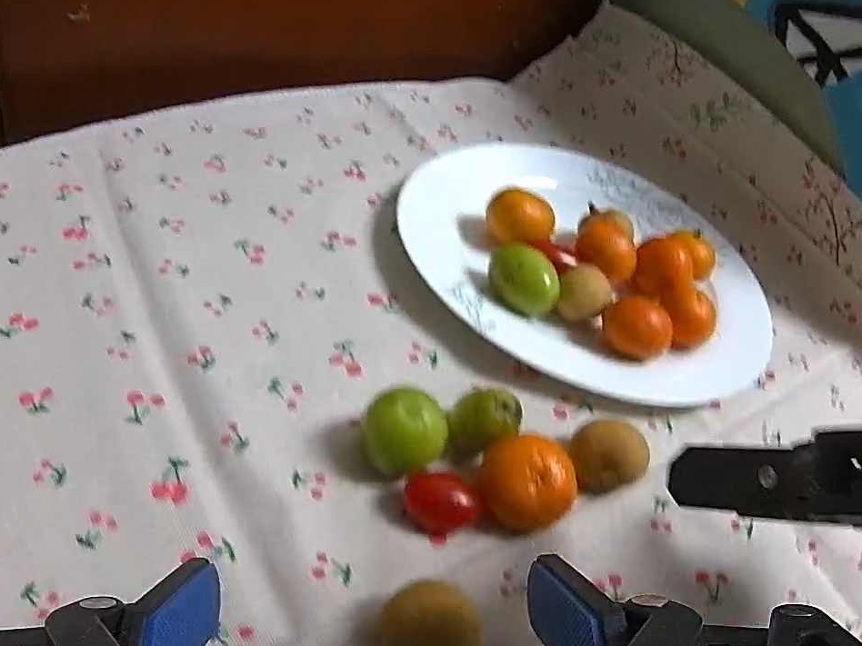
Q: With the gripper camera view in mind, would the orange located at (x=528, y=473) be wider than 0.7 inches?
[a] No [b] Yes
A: b
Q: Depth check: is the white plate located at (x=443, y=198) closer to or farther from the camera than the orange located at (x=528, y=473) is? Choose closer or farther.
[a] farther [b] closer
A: a
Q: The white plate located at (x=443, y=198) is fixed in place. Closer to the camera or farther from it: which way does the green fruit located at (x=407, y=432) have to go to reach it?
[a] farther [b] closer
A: a
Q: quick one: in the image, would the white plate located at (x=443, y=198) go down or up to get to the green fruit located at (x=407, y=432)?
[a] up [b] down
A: b
